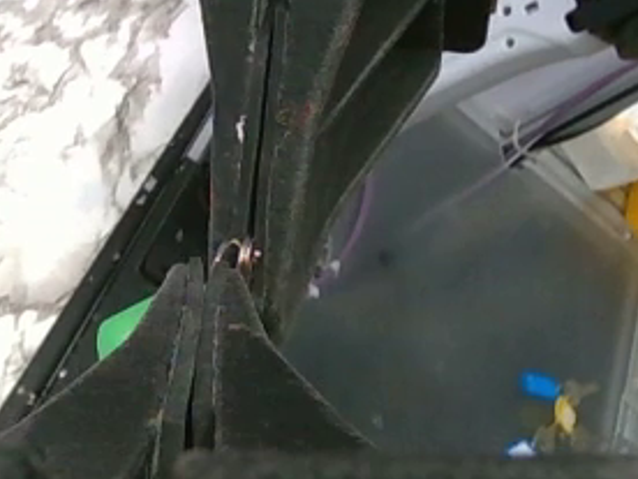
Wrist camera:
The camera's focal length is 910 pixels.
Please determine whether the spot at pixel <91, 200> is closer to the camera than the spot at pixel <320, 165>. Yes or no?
no
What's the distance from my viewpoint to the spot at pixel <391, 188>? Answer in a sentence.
It's roughly 0.853m from the lens.
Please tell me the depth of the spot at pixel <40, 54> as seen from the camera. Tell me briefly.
Roughly 0.679m.
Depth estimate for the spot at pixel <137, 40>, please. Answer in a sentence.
The depth is 0.738m.
